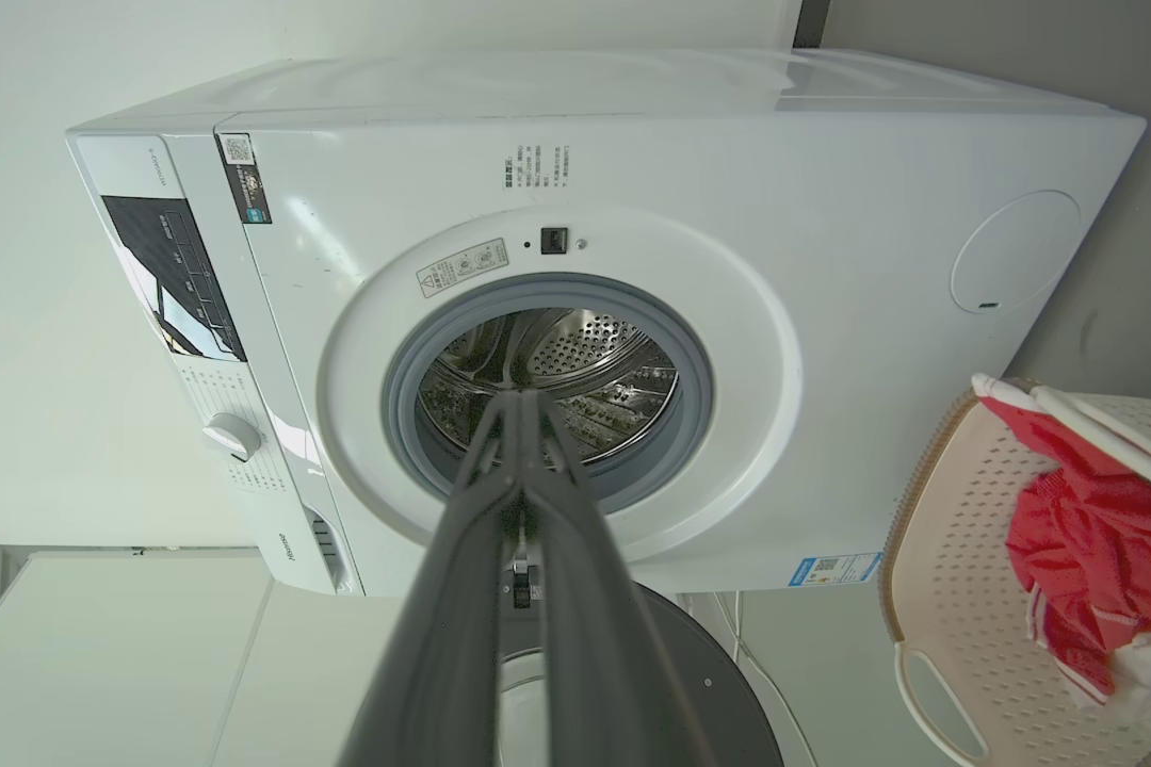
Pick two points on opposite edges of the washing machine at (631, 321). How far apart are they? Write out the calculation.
Actual size ≈ 81.8 cm
Edges: (152, 327), (1035, 317)
Apparent size = √((1035 - 152)² + (327 - 317)²) = 883 px
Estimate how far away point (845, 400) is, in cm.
52.1
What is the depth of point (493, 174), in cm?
38.4
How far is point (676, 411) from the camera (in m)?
0.592
